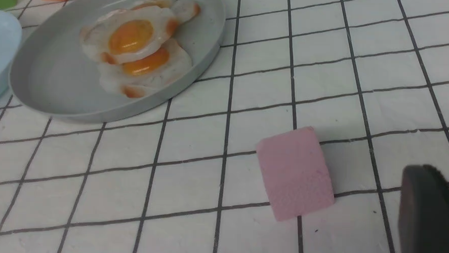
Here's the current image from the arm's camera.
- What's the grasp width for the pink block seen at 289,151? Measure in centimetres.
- I'd estimate 3.4cm.
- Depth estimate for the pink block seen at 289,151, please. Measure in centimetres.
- It's about 25.3cm away.
